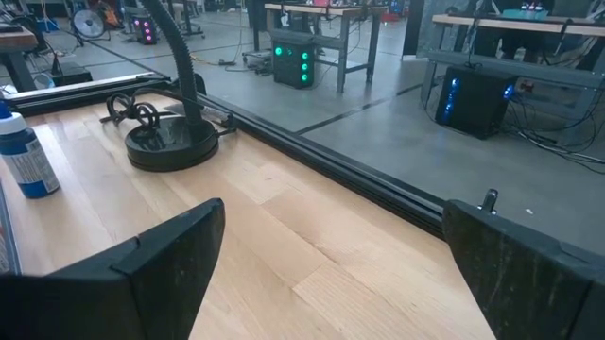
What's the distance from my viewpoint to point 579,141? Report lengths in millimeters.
Roughly 2326 millimeters.

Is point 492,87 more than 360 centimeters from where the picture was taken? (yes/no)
no

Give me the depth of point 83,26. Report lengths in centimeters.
Roughly 454.6 centimeters.

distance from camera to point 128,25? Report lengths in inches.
I'd say 201.4 inches.

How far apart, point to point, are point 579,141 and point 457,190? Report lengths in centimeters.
Around 139.9 centimeters, point to point.

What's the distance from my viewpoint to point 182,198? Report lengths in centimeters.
It's 36.6 centimeters away.

